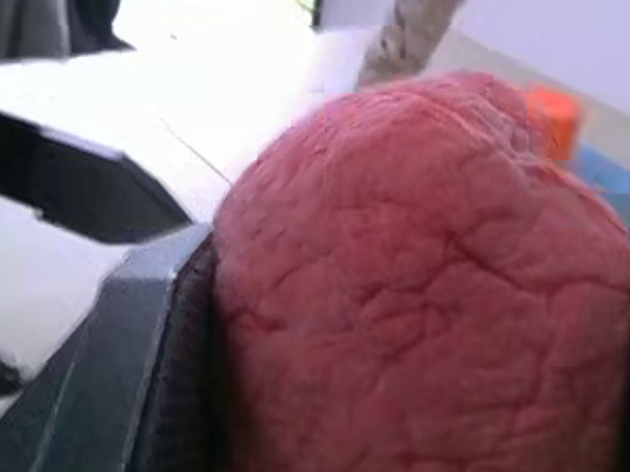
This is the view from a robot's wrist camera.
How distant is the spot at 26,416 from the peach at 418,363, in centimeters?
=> 3
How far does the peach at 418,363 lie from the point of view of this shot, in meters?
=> 0.08
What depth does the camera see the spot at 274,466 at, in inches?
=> 3
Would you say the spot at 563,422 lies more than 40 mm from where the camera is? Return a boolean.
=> true
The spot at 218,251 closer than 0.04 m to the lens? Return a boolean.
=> false
